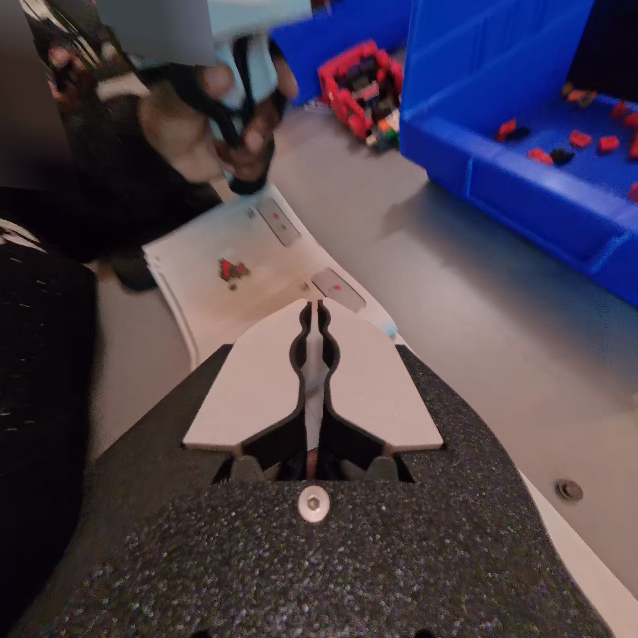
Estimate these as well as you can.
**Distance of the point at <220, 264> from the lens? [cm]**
23.2 centimetres

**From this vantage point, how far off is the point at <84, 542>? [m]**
0.048 metres

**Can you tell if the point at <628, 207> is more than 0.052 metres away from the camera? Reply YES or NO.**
YES

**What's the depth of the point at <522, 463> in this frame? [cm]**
12.0 centimetres

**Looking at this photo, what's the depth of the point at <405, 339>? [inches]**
6.4 inches

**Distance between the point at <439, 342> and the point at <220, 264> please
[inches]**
7.2 inches

